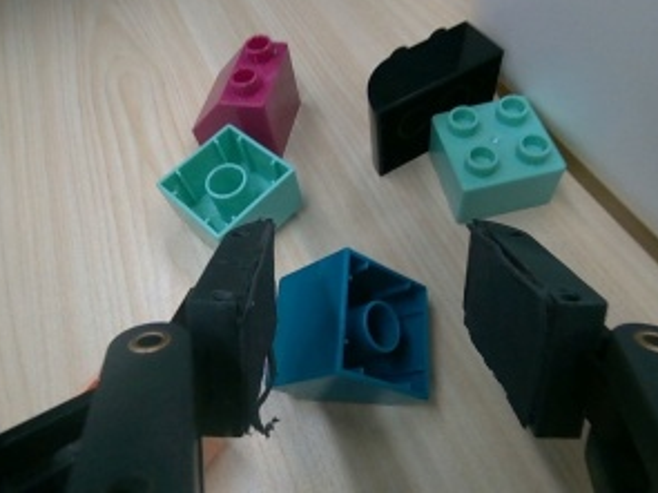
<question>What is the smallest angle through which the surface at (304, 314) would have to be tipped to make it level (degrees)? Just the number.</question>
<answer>44</answer>
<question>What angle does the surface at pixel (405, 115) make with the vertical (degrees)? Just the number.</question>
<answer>2</answer>
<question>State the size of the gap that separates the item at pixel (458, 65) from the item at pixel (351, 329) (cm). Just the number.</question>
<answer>4.5</answer>
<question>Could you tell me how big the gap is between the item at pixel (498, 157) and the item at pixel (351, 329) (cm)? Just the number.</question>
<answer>2.9</answer>
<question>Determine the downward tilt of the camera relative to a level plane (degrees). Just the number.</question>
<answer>60</answer>
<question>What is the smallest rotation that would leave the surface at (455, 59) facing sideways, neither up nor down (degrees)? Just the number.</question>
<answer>87</answer>
